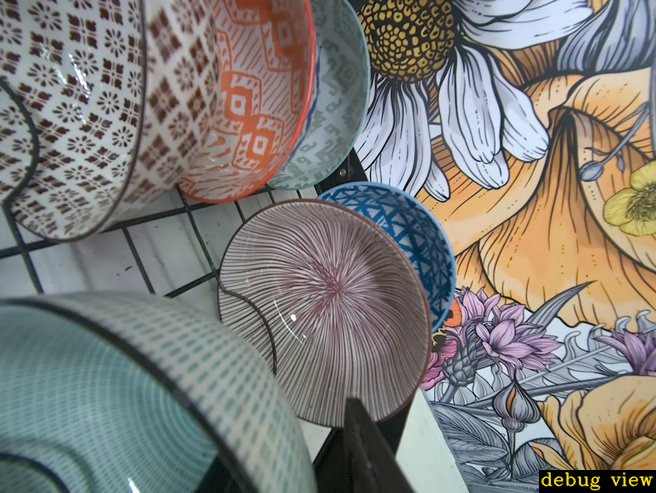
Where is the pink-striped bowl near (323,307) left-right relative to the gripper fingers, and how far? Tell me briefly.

About 0.6 inches right, I think.

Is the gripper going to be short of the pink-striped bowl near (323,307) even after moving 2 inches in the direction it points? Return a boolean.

true

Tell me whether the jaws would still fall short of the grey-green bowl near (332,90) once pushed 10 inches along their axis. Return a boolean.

false

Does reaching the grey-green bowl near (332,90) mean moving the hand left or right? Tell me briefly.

The grey-green bowl near (332,90)? right.

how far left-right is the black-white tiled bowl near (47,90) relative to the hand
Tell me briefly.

4.4 inches left, more or less.

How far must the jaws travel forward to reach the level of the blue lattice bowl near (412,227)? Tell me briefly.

5.1 inches forward.

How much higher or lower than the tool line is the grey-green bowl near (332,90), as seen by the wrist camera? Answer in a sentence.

It's 3.6 inches up.

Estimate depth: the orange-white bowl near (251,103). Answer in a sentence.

I'd say 7.2 inches.

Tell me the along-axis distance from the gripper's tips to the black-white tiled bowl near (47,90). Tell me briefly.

Estimated 3.3 inches.

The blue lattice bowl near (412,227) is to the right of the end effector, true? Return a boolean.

true

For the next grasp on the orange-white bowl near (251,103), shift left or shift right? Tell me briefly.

left

